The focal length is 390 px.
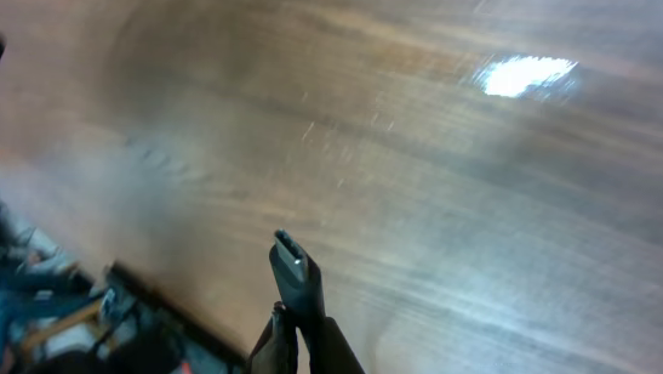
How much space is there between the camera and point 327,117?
0.962 ft

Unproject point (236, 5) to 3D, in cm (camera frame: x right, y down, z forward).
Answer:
(-7.5, -14.2, 30.6)

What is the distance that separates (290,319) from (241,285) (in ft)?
1.10

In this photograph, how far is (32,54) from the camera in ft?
1.66

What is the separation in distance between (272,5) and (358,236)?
0.18 m

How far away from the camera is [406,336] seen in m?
0.31

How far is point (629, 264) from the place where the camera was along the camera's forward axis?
0.22 meters

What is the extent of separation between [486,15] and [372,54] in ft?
0.23

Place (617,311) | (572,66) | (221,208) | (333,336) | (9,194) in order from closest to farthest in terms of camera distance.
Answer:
(333,336) < (572,66) < (617,311) < (221,208) < (9,194)

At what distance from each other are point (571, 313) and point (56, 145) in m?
0.63

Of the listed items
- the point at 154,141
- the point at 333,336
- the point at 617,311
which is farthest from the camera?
the point at 154,141

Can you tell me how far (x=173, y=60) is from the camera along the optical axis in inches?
14.25

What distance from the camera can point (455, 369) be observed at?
0.981 feet

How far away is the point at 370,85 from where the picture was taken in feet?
0.88

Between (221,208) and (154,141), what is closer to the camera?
(221,208)

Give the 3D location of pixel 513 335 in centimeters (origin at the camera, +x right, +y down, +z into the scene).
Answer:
(12.1, 10.0, 26.7)

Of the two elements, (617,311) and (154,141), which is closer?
(617,311)

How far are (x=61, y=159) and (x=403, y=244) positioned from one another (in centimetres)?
51.7

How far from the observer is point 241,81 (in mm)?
327

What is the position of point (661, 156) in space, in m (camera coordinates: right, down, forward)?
(0.162, -0.015, 0.200)

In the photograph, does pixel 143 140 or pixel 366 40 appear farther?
pixel 143 140

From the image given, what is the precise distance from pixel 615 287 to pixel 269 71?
0.879ft

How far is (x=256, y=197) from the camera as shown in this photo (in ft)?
1.17
